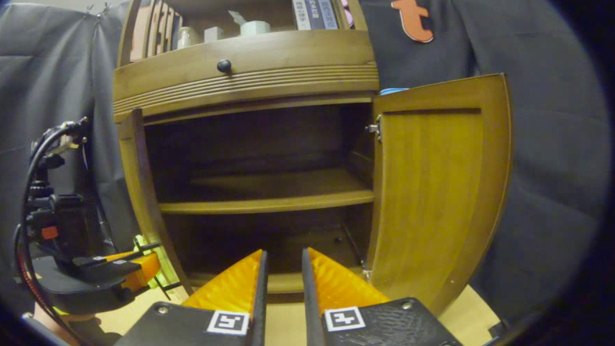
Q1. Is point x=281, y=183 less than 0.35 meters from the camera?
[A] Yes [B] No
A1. [B]

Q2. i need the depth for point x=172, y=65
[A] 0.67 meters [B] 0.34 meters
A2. [B]

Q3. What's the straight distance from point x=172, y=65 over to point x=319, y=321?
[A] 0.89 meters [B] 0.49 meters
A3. [B]

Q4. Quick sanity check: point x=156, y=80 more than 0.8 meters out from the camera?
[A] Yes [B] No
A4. [B]

